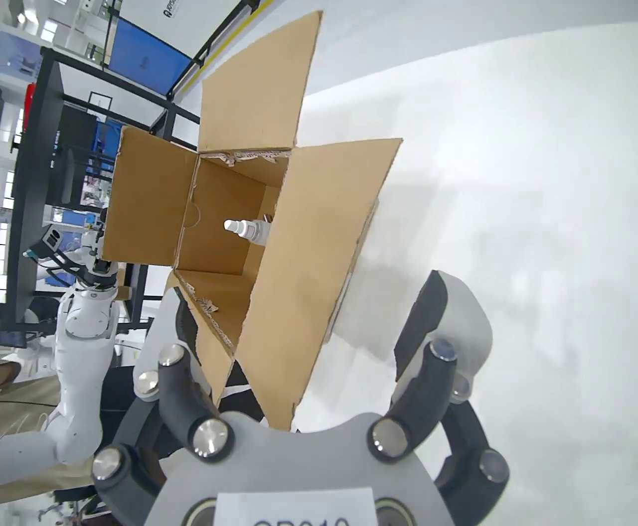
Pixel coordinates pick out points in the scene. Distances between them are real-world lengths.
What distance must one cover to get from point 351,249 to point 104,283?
1.801 feet

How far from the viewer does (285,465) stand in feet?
0.18

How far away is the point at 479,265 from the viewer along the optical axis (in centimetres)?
24.4

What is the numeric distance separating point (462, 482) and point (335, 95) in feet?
1.70

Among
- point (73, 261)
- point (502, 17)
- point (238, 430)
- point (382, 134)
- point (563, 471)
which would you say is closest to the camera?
point (238, 430)

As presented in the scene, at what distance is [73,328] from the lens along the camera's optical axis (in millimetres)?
479

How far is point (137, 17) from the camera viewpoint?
92.25 inches

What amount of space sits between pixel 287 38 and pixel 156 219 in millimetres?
378

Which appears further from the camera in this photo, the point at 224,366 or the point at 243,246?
the point at 243,246

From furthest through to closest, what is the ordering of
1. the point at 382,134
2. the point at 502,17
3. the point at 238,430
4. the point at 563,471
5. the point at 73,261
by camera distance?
the point at 502,17 → the point at 73,261 → the point at 382,134 → the point at 563,471 → the point at 238,430

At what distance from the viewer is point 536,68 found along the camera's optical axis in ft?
0.72

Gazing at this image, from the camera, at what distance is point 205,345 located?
0.31m

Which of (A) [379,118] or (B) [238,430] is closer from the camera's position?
(B) [238,430]

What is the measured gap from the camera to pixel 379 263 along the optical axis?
32.7cm

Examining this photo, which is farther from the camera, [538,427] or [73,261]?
[73,261]

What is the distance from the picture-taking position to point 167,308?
10.2cm

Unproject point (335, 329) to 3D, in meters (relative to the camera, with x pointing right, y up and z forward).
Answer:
(0.031, -0.107, 0.368)

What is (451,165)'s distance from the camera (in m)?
0.27

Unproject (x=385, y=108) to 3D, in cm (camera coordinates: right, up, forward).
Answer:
(10.5, 22.5, 35.0)

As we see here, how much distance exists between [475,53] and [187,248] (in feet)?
1.81

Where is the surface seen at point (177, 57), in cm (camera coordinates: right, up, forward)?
(-171.4, 254.8, 284.1)

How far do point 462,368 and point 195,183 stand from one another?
507 mm

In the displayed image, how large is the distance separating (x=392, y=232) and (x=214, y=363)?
0.896 feet
